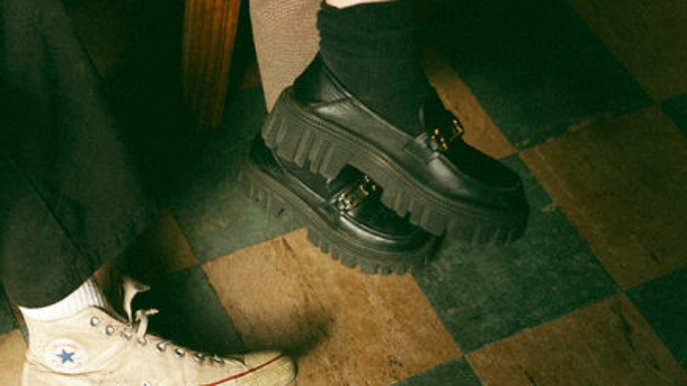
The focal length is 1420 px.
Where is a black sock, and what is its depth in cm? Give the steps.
Location: (377, 57)
Edges: (345, 7), (419, 131)
Size in pixels = √((419 - 345)² + (131 - 7)²) = 144 px
Real size ≈ 13.9 cm
Distance from the camera = focal length × real size / size in pixels = 1420 × 13.9 / 144 = 137.1 cm
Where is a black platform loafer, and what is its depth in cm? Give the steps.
Location: (399, 159)
Edges: (279, 102), (526, 220)
Size in pixels = √((526 - 279)² + (220 - 102)²) = 274 px
Real size ≈ 27.2 cm
Distance from the camera = focal length × real size / size in pixels = 1420 × 27.2 / 274 = 141.0 cm
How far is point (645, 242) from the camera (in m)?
1.631
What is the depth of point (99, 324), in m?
1.440
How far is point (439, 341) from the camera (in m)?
1.544
